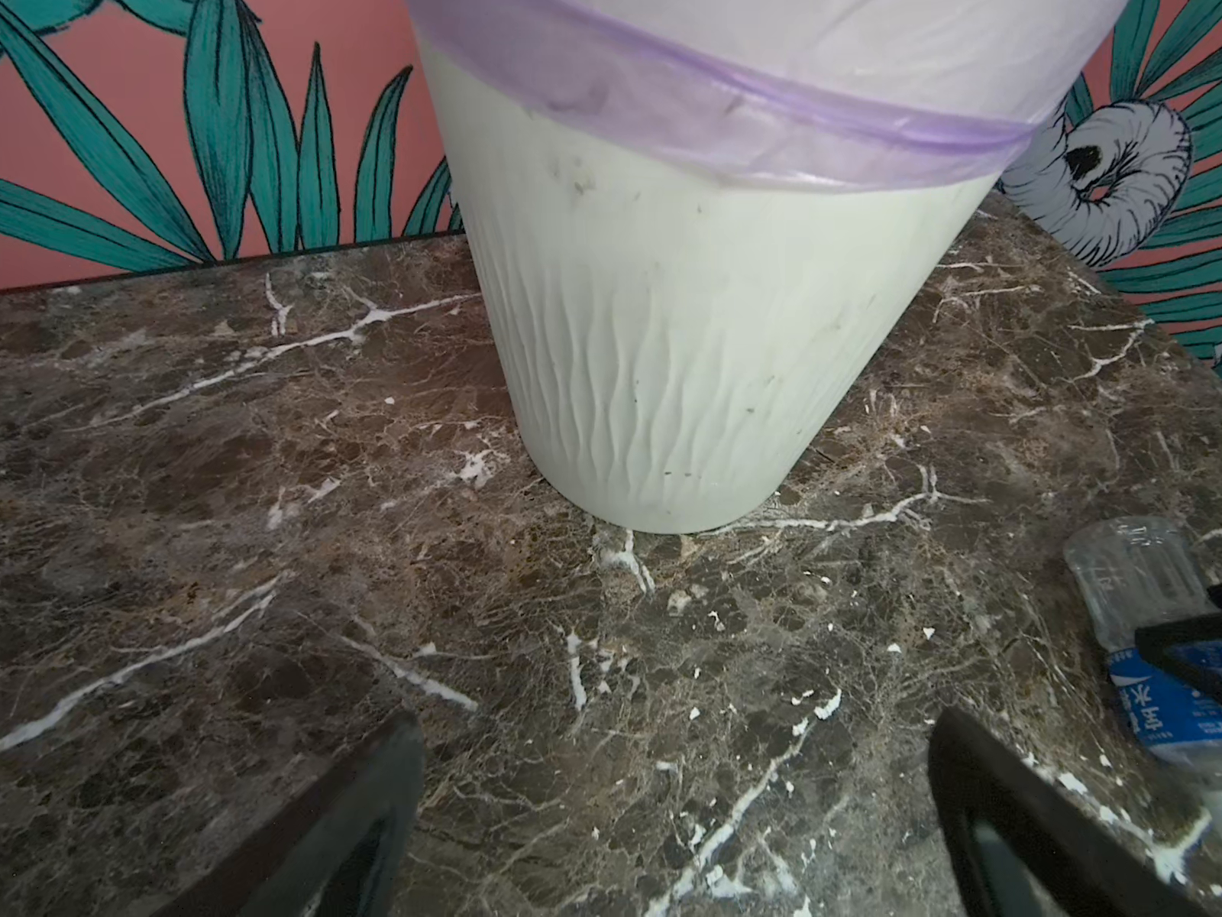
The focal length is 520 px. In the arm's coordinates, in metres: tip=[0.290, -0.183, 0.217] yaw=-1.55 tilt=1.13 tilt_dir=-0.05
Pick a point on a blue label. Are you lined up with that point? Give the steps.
Blue label: at (1172, 714)
Spot straight below the gripper: (609, 821)
Error right in the picture ≈ 0.300 m
Error up in the picture ≈ 0.042 m
Picture right, in the arm's axes = (cos(yaw), sin(yaw)) = (cos(-1.55), sin(-1.55)) = (0.021, -1.000)
Picture up, in the arm's axes = (-sin(yaw), cos(yaw)) = (1.000, 0.021)
Move = error right * picture right + error up * picture up = 0.300 * (0.021, -1.000) + 0.042 * (1.000, 0.021) = (0.048, -0.299) m
Target = tip + move = (0.290, -0.183) + (0.048, -0.299) = (0.338, -0.482) m
Length of the move = sqrt(0.048^2 + (-0.299)^2) = 0.303 m
Lined up (within 0.02 m)? 0.303 >= 0.02, so no
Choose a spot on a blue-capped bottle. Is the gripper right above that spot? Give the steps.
Blue-capped bottle: at (1126, 555)
Spot straight below the gripper: (609, 821)
Error right in the picture ≈ 0.311 m
Error up in the picture ≈ 0.124 m
Picture right, in the arm's axes = (cos(yaw), sin(yaw)) = (cos(-1.55), sin(-1.55)) = (0.021, -1.000)
Picture up, in the arm's axes = (-sin(yaw), cos(yaw)) = (1.000, 0.021)
Move = error right * picture right + error up * picture up = 0.311 * (0.021, -1.000) + 0.124 * (1.000, 0.021) = (0.131, -0.308) m
Target = tip + move = (0.290, -0.183) + (0.131, -0.308) = (0.421, -0.491) m
Length of the move = sqrt(0.131^2 + (-0.308)^2) = 0.335 m
Lined up (within 0.02 m)? 0.335 >= 0.02, so no
